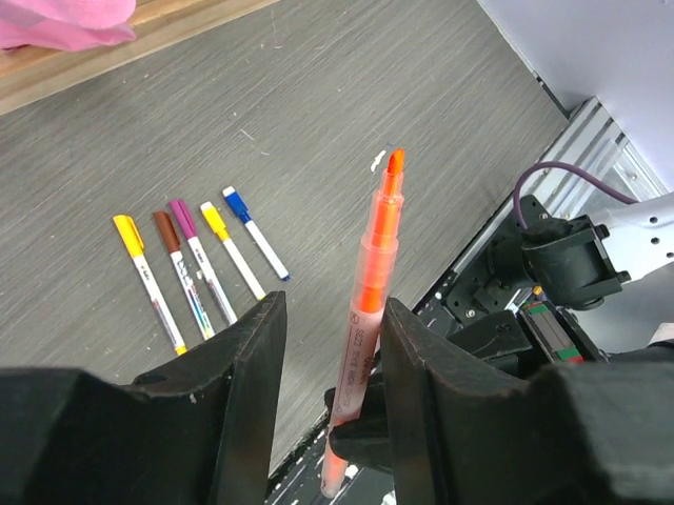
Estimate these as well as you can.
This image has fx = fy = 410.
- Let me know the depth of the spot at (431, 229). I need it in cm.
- I'd estimate 49.5 cm.
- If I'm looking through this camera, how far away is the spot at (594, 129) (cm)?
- That's 60.7 cm.
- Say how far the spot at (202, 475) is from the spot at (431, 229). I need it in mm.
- It comes to 451 mm.
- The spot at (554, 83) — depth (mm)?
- Depth: 627 mm.
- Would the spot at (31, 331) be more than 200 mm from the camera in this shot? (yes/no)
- yes
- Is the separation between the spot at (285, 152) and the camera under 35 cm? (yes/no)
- no
